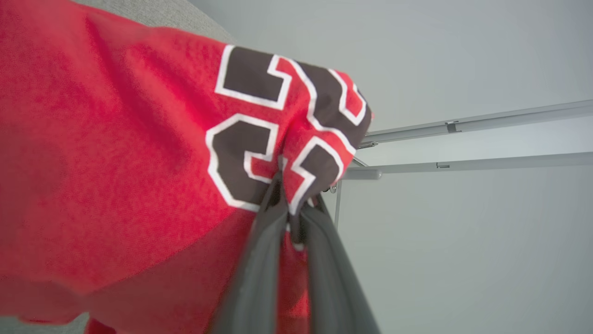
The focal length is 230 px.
> depth from camera for pixel (470, 25)
A: 199 cm
B: 91 cm
C: 41 cm
C
> Please verify whether the lens is less than 40 cm from pixel (493, 256).
A: Yes
B: No
B
> Does pixel (489, 16) appear deeper in the image than pixel (438, 258)?
A: No
B: Yes
A
> Depth of pixel (469, 233) from the viewer?
A: 103 cm
B: 253 cm
C: 161 cm
D: 66 cm
D
> So how far away from us is pixel (446, 281) in this picture?
A: 38 cm
B: 117 cm
C: 67 cm
C
> Find the depth of pixel (483, 311).
A: 123 cm
B: 60 cm
B
> Please determine how far apart pixel (470, 25) and pixel (493, 256) are.
A: 114 cm
B: 61 cm
B
